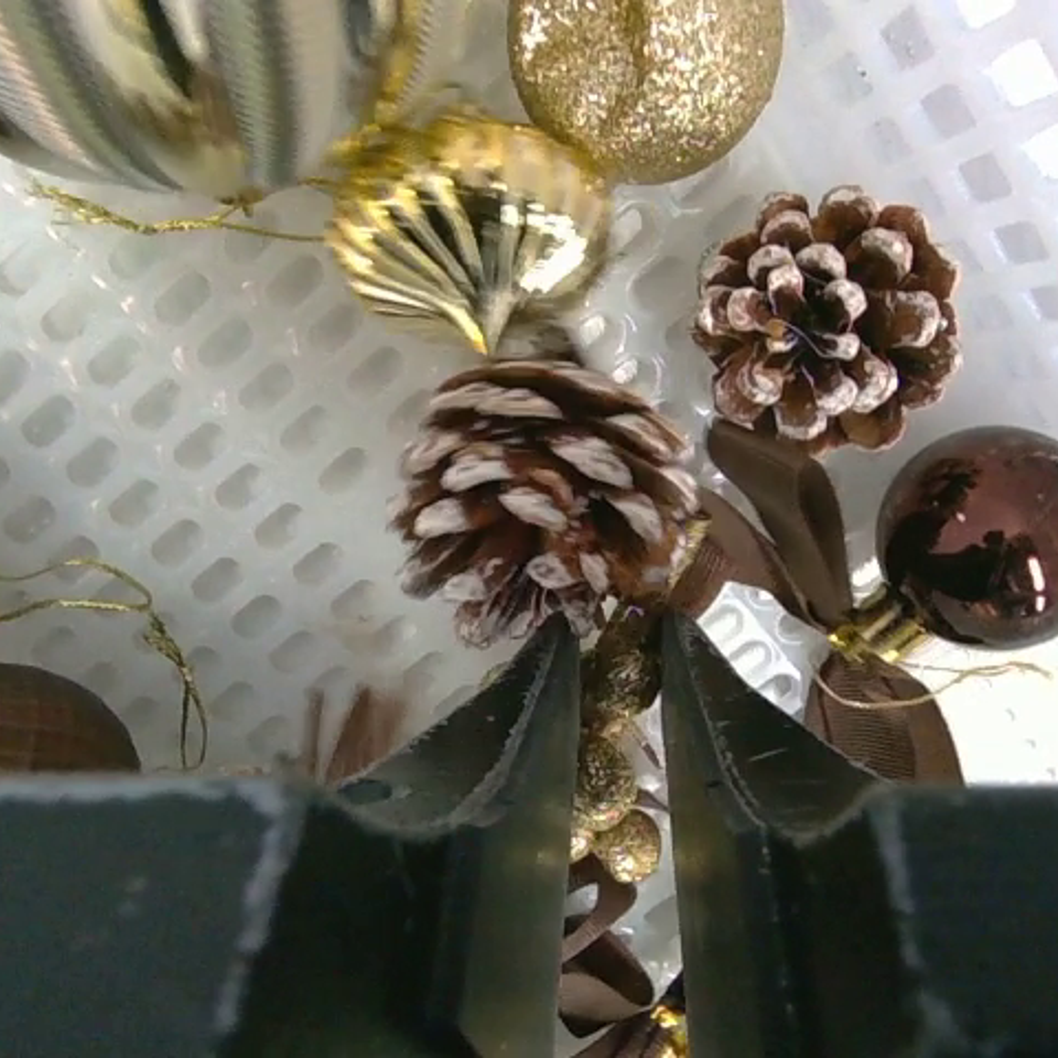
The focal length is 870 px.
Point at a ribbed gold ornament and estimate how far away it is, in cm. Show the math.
Location: (463, 232)
Endpoints: (338, 170), (596, 278)
Span in the image = sqrt((596 - 338)^2 + (278 - 170)^2) = 280 px
Actual span ≈ 3.5 cm
Depth = focal length * actual span / span in the image = 870 * 3.5 / 280 = 10.9 cm
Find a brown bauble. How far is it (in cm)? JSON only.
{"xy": [995, 536], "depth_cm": 12.8}
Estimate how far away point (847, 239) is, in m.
0.117
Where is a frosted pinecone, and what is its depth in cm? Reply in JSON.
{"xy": [538, 497], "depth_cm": 11.2}
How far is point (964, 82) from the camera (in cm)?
10.8
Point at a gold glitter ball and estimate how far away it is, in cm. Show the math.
Location: (642, 76)
Endpoints: (519, 92), (772, 92)
Span in the image = 772 - 519 = 253 px
Actual span ≈ 3.3 cm
Depth = focal length * actual span / span in the image = 870 * 3.3 / 253 = 11.3 cm
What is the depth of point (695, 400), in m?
0.149
